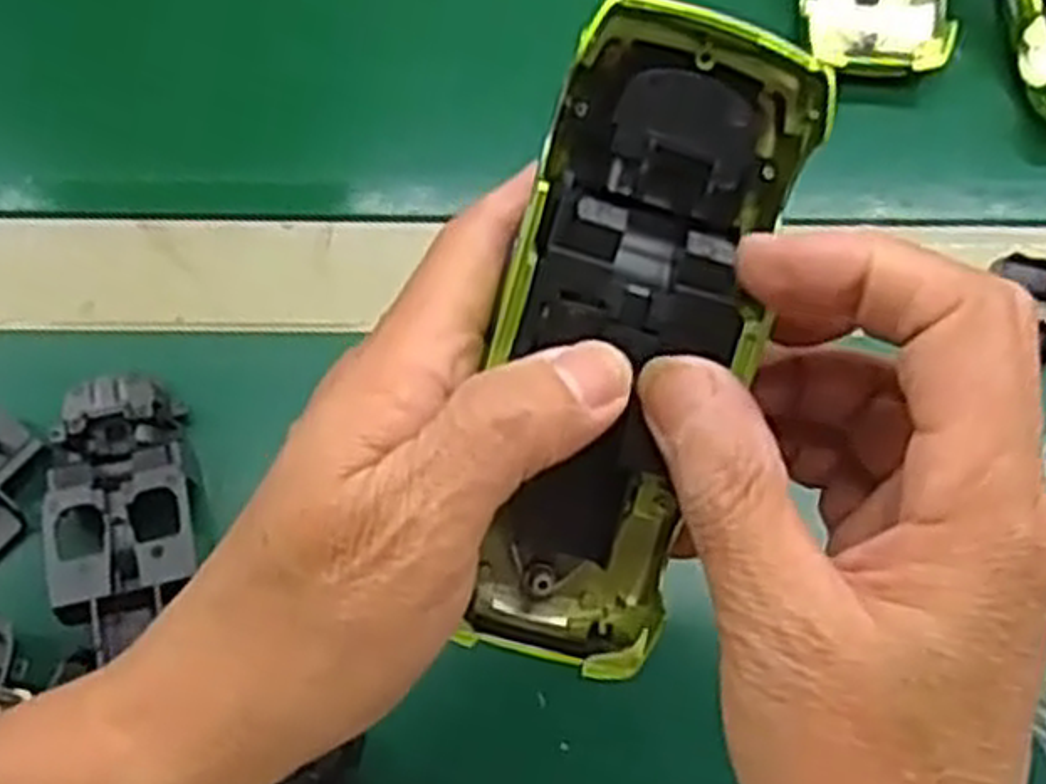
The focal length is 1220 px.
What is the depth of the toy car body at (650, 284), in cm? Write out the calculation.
Edge pixels: (725, 15), (526, 656)
Physical size: about 14.0 cm
Apparent size = sqrt((725 - 526)^2 + (656 - 15)^2) = 671 px
Depth = focal length * physical size / apparent size = 1220 * 14.0 / 671 = 25.5 cm
